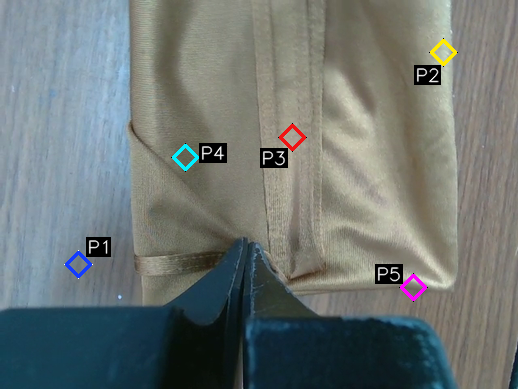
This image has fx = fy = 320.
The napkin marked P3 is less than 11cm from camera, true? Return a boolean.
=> False
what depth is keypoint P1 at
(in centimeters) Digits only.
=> 14.2
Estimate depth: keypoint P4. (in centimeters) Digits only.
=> 14.5
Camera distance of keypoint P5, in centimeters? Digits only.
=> 16.9
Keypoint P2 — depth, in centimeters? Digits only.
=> 16.6
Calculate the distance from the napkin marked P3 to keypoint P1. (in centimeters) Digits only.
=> 11.4
